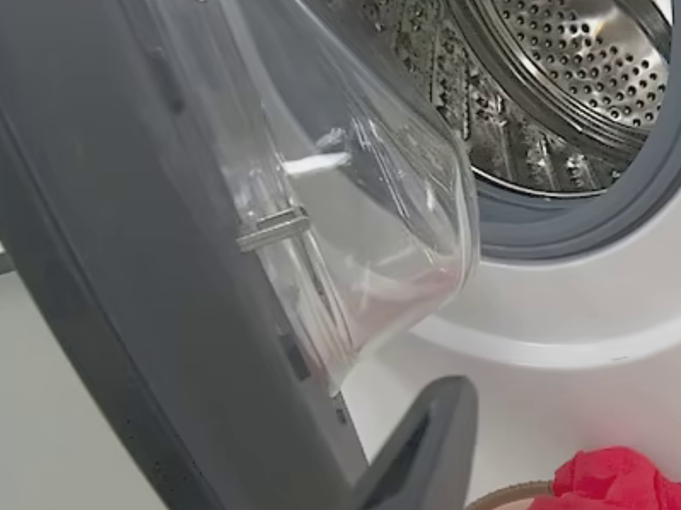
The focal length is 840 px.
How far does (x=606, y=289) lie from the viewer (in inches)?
19.50

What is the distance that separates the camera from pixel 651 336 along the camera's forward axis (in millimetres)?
479

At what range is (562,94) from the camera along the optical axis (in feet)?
2.537

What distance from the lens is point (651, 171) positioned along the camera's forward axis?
431 mm

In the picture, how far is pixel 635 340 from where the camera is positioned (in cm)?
49.0

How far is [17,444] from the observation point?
1134 millimetres

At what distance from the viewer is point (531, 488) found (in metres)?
0.547

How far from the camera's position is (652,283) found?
470 mm
